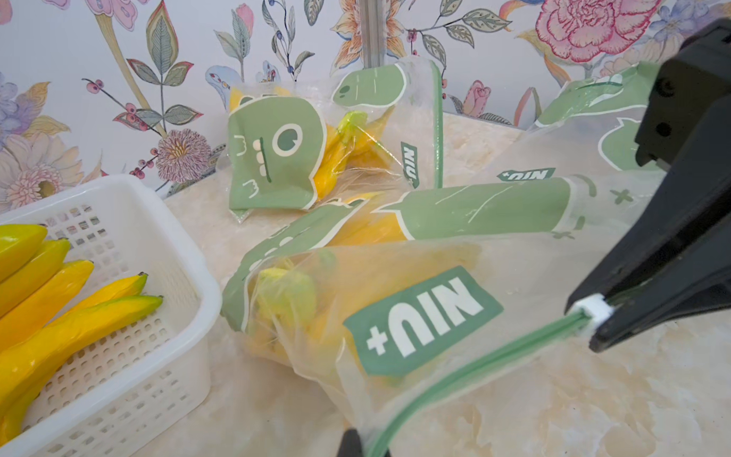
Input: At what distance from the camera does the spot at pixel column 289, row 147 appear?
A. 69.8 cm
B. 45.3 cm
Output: B
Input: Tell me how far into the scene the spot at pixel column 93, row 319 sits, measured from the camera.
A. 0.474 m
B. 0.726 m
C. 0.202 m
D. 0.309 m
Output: D
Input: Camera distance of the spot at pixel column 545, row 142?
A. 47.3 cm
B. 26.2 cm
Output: A
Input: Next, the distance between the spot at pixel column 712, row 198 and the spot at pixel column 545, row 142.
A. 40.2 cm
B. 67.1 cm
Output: A
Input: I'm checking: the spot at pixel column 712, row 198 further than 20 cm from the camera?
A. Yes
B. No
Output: B
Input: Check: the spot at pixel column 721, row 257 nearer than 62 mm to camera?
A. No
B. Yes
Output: A
